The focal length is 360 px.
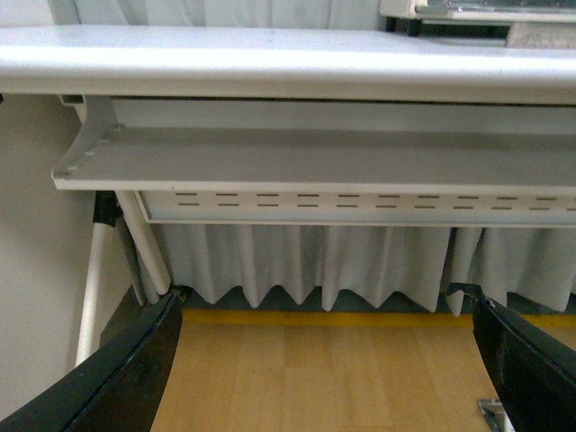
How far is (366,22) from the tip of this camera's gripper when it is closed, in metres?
0.713

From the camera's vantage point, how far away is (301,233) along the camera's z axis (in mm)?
913

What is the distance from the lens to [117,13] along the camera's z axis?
694mm

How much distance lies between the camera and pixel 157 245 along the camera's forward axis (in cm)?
91.3

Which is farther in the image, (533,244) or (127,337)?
(533,244)

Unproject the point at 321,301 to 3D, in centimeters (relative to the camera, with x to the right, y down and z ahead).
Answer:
(9.5, 22.2, 100.1)

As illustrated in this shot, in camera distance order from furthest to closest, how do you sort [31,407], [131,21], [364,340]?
[364,340], [131,21], [31,407]

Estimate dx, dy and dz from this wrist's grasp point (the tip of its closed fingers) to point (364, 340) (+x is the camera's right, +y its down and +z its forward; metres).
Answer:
(0.180, 0.275, 0.786)

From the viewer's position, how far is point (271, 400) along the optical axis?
0.774 metres

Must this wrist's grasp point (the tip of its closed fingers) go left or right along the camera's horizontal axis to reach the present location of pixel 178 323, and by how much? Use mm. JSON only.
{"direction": "left", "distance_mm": 39}

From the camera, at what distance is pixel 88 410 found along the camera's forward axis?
62mm

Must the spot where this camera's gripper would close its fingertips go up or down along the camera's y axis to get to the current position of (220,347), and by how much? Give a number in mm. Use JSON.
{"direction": "down", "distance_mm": 286}

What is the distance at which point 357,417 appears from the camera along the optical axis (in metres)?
0.733

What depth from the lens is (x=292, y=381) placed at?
2.654ft

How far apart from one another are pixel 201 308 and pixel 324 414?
0.427m

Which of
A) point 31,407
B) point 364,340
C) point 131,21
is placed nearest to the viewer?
point 31,407

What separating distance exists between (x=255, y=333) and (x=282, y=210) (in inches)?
14.28

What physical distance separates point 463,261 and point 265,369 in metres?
0.550

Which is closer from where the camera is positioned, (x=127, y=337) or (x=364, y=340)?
(x=127, y=337)

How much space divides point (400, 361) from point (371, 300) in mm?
182

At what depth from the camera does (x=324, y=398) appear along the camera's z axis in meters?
0.776

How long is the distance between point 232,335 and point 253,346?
0.063 meters

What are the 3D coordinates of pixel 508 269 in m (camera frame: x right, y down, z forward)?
(0.579, 0.127, 0.936)

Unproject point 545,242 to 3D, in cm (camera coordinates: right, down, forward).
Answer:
(62.7, 5.2, 86.4)

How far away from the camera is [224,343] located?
2.895ft

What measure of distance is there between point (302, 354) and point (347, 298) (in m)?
0.221
